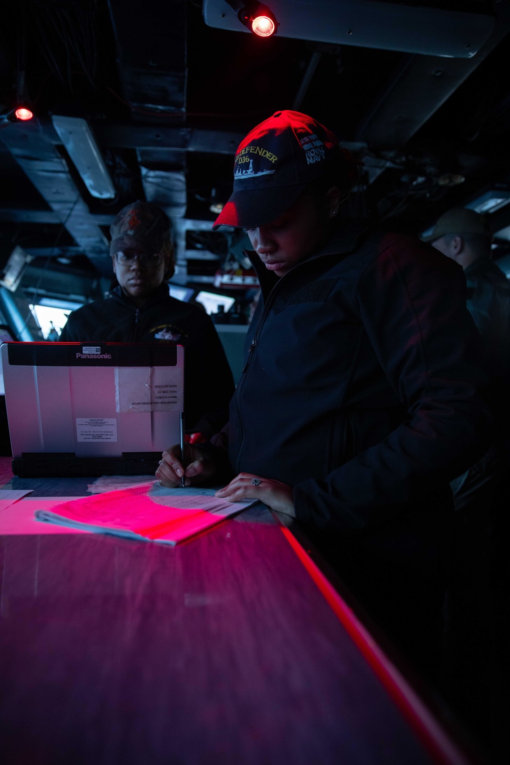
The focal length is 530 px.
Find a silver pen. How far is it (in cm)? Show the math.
Location: (182, 446)
Edges: (182, 411), (183, 487)
Span in the image = √((183 − 182)² + (487 − 411)²) = 76 px
Real span ≈ 14.2 cm
Distance from the camera = focal length × real span ÷ span in the image = 530 × 14.2 ÷ 76 = 99.0 cm
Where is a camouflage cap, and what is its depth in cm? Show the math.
Location: (459, 224)
Edges: (421, 237), (487, 221)
Span in the image = √((487 − 421)² + (237 − 221)²) = 68 px
Real span ≈ 26.2 cm
Distance from the camera = focal length × real span ÷ span in the image = 530 × 26.2 ÷ 68 = 204.2 cm
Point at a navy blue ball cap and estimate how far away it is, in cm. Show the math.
Location: (278, 168)
Edges: (215, 228), (321, 125)
Span in the image = √((321 − 215)² + (228 − 125)²) = 148 px
Real span ≈ 25.6 cm
Distance from the camera = focal length × real span ÷ span in the image = 530 × 25.6 ÷ 148 = 91.7 cm
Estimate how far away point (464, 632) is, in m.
1.39
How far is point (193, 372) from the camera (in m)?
1.54
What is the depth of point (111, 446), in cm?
104.7
